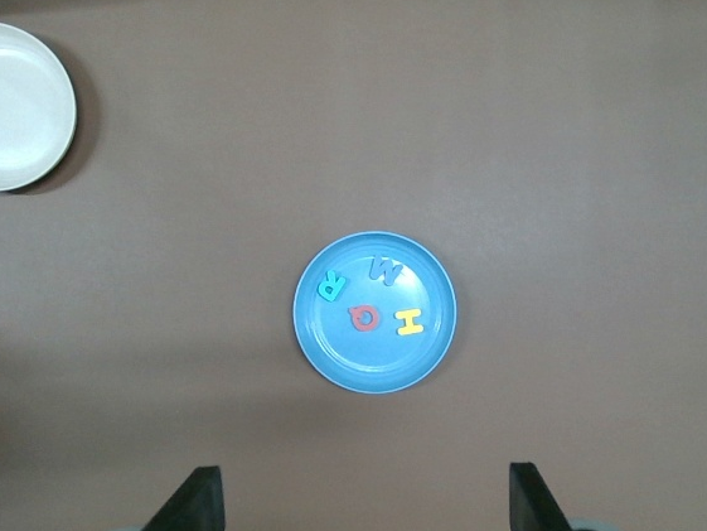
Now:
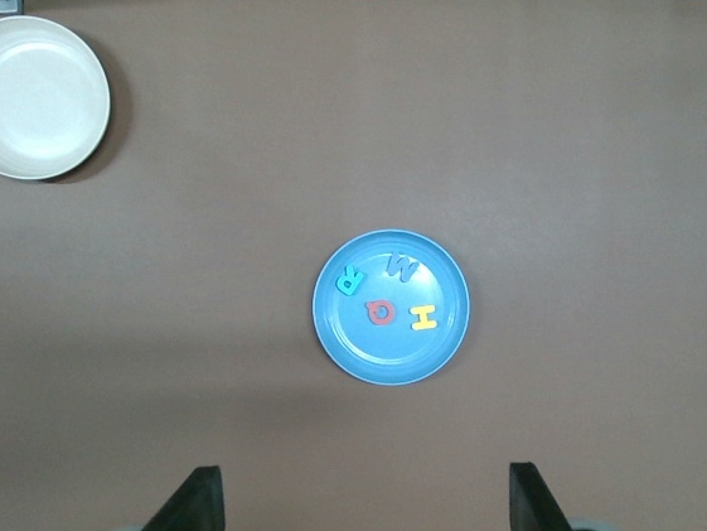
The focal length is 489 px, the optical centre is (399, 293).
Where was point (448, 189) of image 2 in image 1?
[430, 188]
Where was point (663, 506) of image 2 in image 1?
[665, 509]
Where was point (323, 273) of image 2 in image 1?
[303, 278]
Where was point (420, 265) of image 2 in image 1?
[404, 268]
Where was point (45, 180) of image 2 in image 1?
[12, 192]
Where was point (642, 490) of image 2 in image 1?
[642, 493]
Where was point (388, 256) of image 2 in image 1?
[371, 259]
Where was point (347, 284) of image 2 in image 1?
[328, 289]
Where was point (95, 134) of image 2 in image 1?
[61, 142]
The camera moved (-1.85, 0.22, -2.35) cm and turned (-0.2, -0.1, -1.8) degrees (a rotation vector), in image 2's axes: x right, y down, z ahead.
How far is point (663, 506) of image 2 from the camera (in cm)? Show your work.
In image 1: (665, 509)
Lens distortion: small
With the camera's turn undone = (665, 509) rotated by (0.2, 0.1, 1.8) degrees = (659, 515)
Shift in y = 515 - 506 = 9 px, too small to triangulate
Depth by eye ≈ 65.7 cm
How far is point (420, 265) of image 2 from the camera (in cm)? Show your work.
In image 1: (404, 268)
Lens distortion: small
With the camera's turn undone = (404, 268) rotated by (0.2, 0.1, 1.8) degrees = (406, 266)
Shift in x = 406 - 420 = -14 px
Pixels from centre = 406 - 399 = 7 px
Depth = (focal length · move right - pixels from centre · move ahead) / shift = (489 · (-1.85) - 7 · (-2.35)) / (-14) = (-904.65 - (-16.45)) / (-14) = -888.2 / (-14) = 63.4 cm
